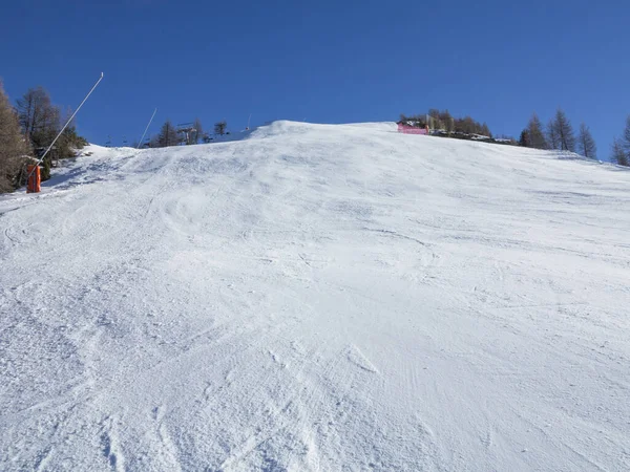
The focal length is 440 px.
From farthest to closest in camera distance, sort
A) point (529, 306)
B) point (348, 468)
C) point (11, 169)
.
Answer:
point (11, 169) → point (529, 306) → point (348, 468)

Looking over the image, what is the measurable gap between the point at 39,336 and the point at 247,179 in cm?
1100

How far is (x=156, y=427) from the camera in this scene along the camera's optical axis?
3.56 m

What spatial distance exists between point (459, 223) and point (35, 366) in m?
9.25

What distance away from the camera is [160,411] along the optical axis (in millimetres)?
3781

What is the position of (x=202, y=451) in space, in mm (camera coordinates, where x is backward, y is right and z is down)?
(-3266, -833, 1592)

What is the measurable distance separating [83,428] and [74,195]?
457 inches

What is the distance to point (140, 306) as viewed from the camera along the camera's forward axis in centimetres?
596

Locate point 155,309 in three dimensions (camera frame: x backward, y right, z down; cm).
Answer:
(-586, -211, 98)

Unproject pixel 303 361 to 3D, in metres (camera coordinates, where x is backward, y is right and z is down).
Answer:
(-4.53, -0.11, 1.28)

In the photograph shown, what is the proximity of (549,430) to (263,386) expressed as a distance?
237 cm

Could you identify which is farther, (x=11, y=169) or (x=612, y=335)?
(x=11, y=169)

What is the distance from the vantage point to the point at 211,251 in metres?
8.98

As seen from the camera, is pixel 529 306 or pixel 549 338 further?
pixel 529 306

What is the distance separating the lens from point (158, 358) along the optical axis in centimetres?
468

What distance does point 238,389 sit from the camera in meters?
4.07

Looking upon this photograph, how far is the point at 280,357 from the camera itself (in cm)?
462

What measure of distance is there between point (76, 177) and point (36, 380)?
1412 centimetres

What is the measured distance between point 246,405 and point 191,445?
0.60 metres

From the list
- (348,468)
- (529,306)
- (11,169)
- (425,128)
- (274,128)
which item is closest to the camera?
(348,468)

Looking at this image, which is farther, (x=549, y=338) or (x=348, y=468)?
(x=549, y=338)

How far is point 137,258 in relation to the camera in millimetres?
8281

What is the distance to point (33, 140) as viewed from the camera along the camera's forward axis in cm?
2594
